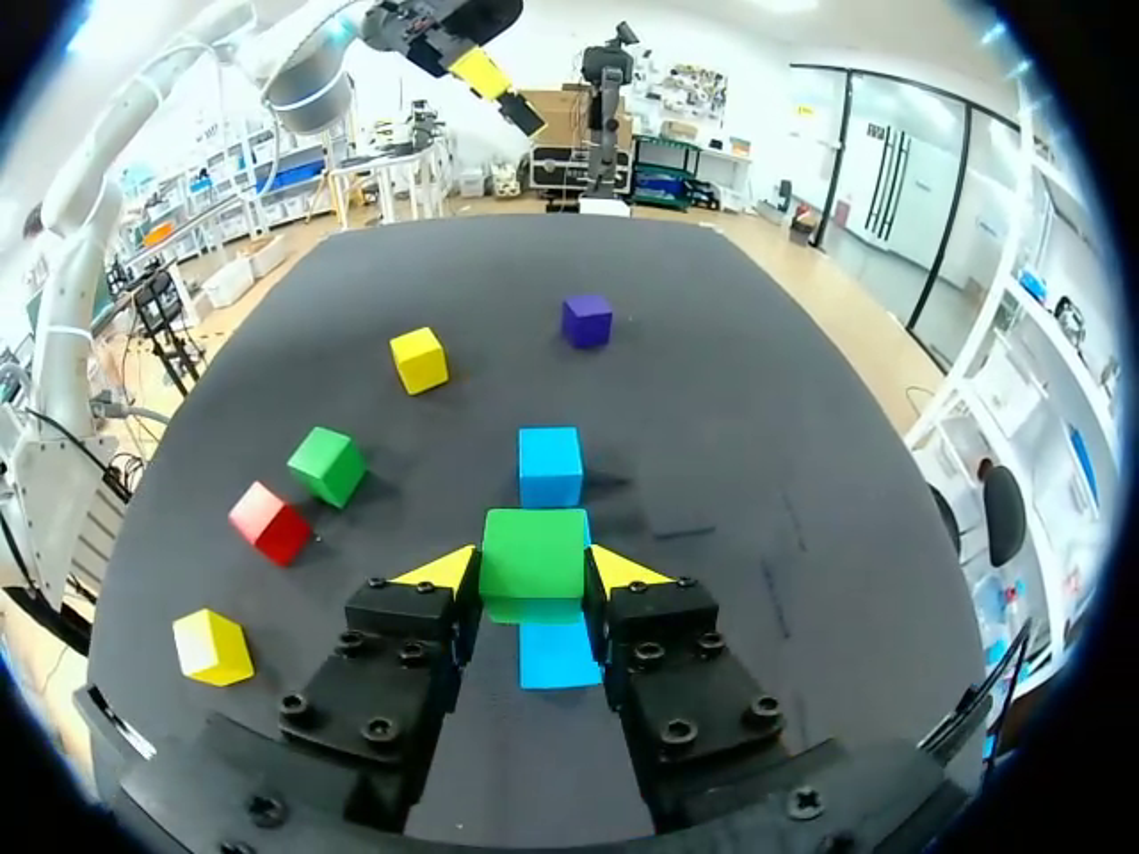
the purple cube near (x=588, y=315) grasp width:
0.037 m
farther object (the purple cube near (x=588, y=315) | the light-blue cube near (x=552, y=472)):
the purple cube
the yellow cube near (x=417, y=351) est. width:
0.033 m
the yellow cube near (x=417, y=351) camera depth:
0.237 m
closer to camera (the green cube near (x=326, y=463) vs the red cube near (x=271, y=523)):
the red cube
distance between the yellow cube near (x=417, y=351) and the red cube near (x=271, y=523):
0.143 m
